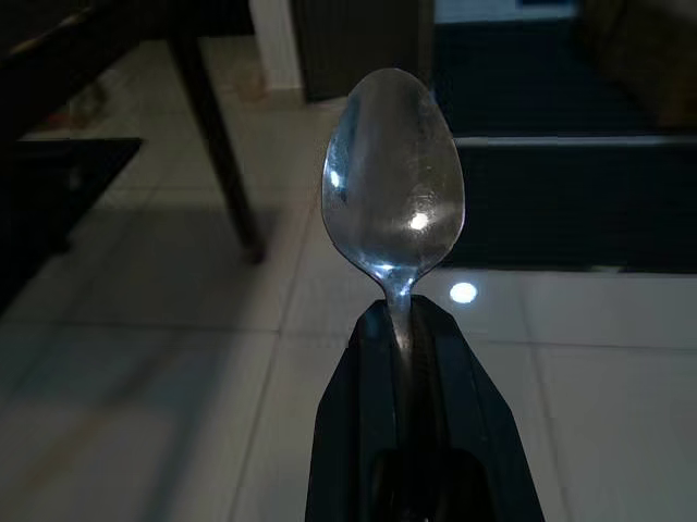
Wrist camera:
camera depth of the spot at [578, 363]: 0.857 metres.
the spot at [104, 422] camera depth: 0.858 metres.
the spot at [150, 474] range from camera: 0.793 metres.
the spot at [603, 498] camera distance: 0.699 metres.
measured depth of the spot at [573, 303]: 0.950 metres.
